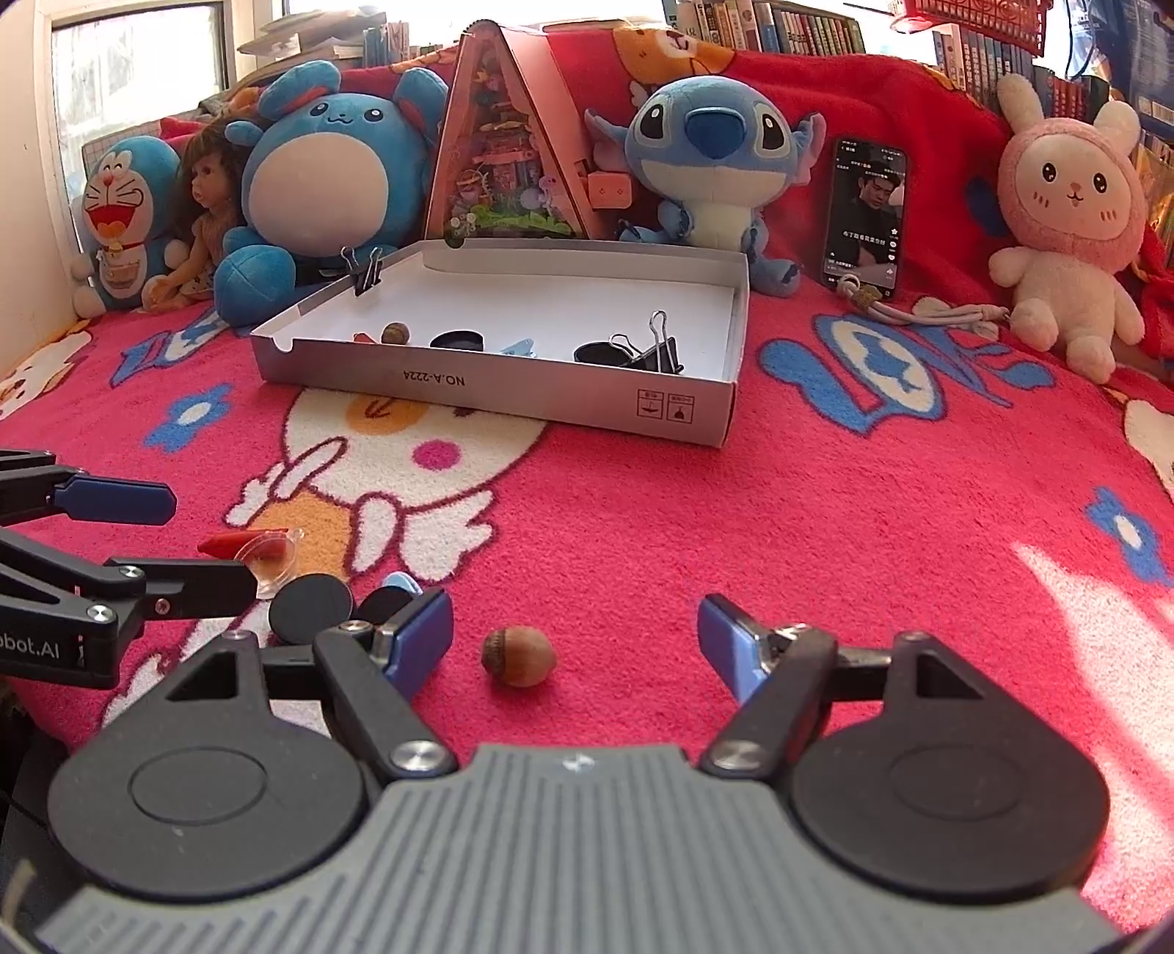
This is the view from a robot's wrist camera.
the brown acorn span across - 2.3 cm.
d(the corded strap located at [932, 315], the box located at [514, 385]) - 36.2 cm.
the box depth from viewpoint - 26.6 cm.
